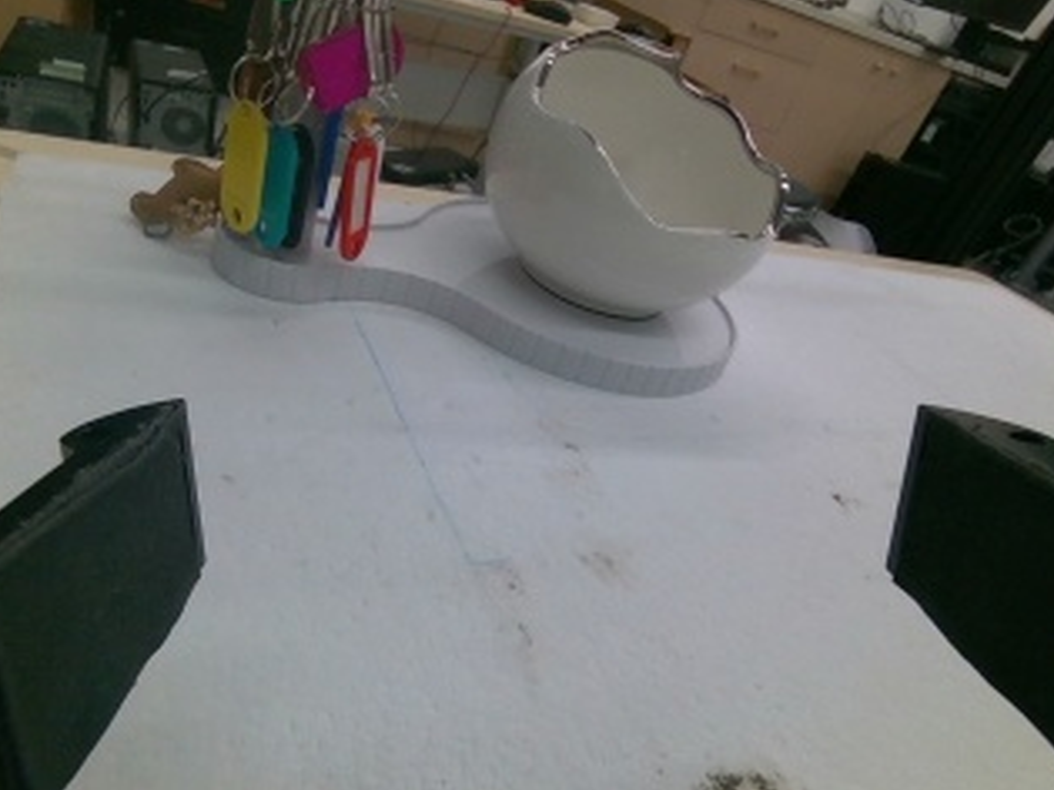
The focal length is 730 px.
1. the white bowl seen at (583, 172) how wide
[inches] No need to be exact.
5 in
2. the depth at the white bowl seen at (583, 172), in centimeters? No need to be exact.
28 cm
